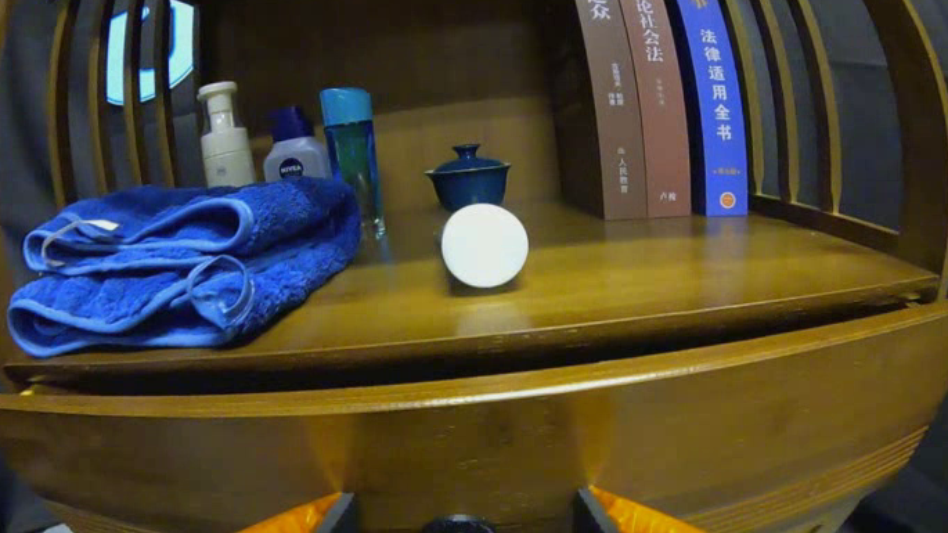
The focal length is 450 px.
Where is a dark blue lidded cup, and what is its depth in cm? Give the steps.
Position in the image: (468, 176)
Edges: (430, 182), (508, 170)
Span in pixels = √((508 − 430)² + (182 − 170)²) = 79 px
Physical span ≈ 6.5 cm
Distance = focal length × physical span / span in pixels = 450 × 6.5 / 79 = 37.0 cm
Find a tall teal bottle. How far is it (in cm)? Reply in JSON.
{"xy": [352, 151], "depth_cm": 32.5}
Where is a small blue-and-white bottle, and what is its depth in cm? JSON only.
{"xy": [295, 147], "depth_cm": 34.6}
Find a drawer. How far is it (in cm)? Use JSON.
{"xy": [483, 449], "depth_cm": 12.3}
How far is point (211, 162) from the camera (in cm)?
32.5
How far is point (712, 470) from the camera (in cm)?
13.0
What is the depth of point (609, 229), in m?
0.293
